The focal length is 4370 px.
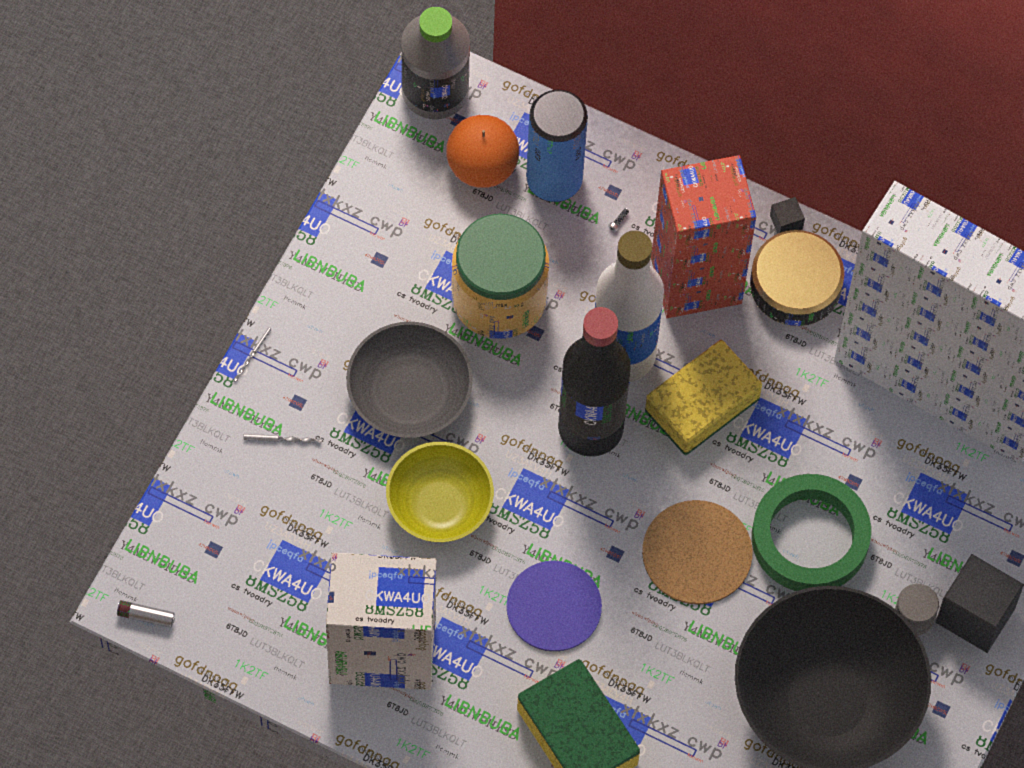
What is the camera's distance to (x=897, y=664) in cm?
387.5

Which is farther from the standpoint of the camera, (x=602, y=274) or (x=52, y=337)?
(x=52, y=337)

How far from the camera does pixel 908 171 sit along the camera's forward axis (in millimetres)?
4366

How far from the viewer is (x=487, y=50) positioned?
508.1cm

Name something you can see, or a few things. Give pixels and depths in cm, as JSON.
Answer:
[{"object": "can", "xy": [556, 145], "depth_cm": 396.1}, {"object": "block", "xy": [787, 215], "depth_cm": 404.7}]

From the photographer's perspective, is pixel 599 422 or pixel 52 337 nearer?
pixel 599 422

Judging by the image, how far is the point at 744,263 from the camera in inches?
155.59

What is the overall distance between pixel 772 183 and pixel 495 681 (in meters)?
0.849

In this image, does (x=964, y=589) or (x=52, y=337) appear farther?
(x=52, y=337)

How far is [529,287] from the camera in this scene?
3.938m

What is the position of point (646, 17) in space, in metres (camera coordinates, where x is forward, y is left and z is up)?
(4.348, -0.134, 0.364)

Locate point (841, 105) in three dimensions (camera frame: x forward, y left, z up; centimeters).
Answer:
(431.2, -32.5, 27.5)

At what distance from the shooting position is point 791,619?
3881mm

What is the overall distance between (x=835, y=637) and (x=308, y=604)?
471mm

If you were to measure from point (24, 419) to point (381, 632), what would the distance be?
4.025 feet

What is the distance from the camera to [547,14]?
444.5 cm

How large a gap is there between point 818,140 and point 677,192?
1.830ft

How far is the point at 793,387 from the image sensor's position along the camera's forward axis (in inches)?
157.66
